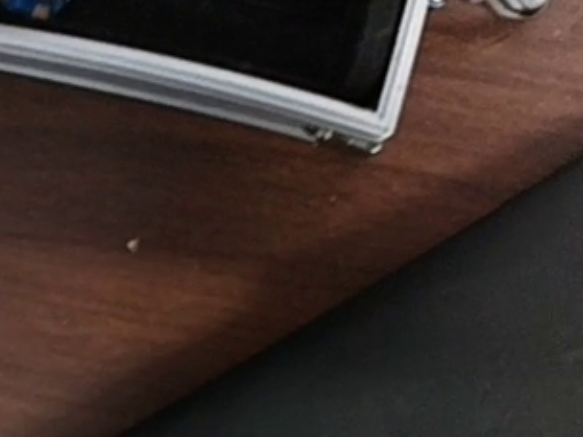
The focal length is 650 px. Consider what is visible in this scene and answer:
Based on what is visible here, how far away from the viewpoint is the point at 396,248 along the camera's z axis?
0.567 feet

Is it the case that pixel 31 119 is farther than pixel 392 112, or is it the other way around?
pixel 31 119

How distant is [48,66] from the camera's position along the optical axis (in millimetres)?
162

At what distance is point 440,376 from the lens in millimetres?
155

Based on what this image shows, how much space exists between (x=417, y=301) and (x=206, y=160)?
0.067 m

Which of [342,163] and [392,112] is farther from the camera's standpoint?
[342,163]

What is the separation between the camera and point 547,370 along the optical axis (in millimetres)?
158

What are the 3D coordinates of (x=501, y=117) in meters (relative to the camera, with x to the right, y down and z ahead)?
(0.060, -0.030, 0.178)

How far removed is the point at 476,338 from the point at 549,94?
7.7 cm

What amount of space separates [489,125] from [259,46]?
0.068m

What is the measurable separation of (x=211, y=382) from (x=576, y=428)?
100mm

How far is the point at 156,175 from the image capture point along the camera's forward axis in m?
0.172

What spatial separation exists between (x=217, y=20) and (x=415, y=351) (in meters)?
0.100

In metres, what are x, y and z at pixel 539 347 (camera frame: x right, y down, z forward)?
(0.065, 0.032, 0.158)

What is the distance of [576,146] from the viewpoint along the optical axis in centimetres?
17.9

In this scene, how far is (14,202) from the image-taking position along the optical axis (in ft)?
0.555

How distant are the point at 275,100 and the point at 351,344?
0.202ft

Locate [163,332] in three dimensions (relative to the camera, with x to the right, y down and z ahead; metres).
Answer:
(-0.034, 0.030, 0.167)

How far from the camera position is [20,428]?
0.163 meters

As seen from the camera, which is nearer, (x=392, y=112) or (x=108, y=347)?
(x=392, y=112)

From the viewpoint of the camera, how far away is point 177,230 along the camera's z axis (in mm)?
170
